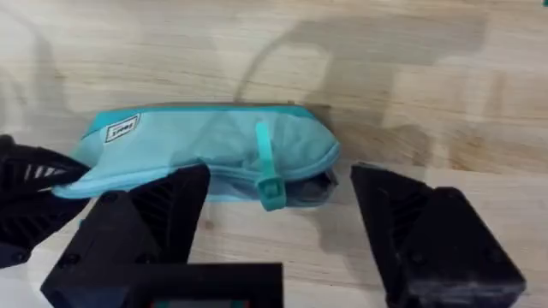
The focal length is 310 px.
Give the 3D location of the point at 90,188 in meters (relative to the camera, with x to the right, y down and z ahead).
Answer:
(-0.135, 0.028, 0.226)

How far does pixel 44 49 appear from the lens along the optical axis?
30.7 cm

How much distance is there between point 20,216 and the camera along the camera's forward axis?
0.222m

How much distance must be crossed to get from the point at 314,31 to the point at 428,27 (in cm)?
9.6

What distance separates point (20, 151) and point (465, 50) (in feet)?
1.157

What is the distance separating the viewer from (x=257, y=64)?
28.8cm

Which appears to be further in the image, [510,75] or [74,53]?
[74,53]

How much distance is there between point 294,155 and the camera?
224 millimetres

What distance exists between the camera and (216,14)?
0.283m

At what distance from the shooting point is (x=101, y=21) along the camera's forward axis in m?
0.296

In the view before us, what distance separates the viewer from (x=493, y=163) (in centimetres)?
28.2

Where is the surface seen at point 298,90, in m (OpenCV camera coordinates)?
(0.019, -0.055, 0.288)

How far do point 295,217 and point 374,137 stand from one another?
0.110 m

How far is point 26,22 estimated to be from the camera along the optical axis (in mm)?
304

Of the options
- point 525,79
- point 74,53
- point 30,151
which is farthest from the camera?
point 74,53

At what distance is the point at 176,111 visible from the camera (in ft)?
0.886

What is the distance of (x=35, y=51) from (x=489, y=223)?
0.469 m

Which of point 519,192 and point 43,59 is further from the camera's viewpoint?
point 43,59

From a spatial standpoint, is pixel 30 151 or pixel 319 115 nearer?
pixel 30 151

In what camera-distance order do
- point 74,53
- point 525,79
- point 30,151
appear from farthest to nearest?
point 74,53, point 525,79, point 30,151

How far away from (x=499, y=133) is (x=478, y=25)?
9.5 cm

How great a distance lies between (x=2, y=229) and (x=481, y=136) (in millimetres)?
382

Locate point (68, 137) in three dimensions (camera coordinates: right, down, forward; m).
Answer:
(-0.216, -0.013, 0.323)
